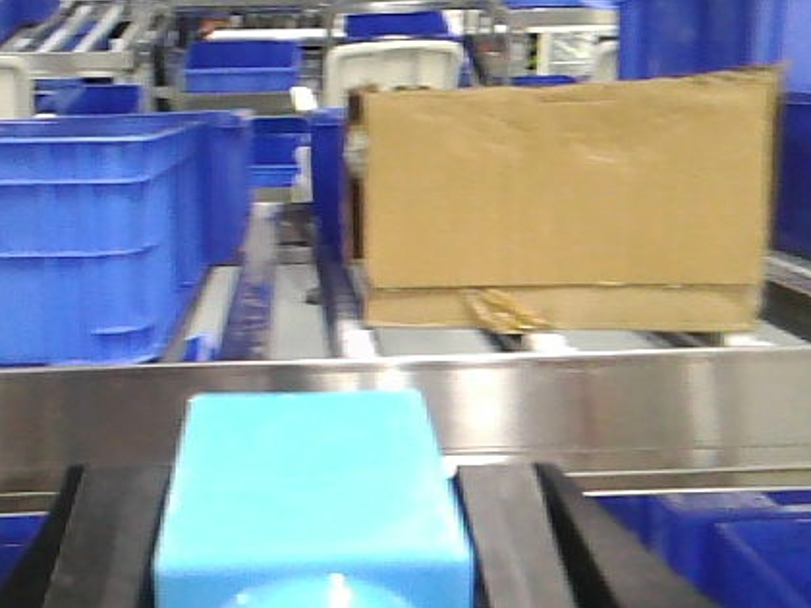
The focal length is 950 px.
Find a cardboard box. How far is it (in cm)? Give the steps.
Pixel: (605, 205)
Edges: (365, 200), (769, 200)
Span in the image = 769 - 365 = 404 px
Physical span ≈ 29.8 cm
Distance from the camera = focal length · physical span / span in the image = 950 · 29.8 / 404 = 70.1 cm
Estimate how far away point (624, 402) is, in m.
0.64
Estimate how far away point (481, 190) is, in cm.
74.3
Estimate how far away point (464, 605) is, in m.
0.09
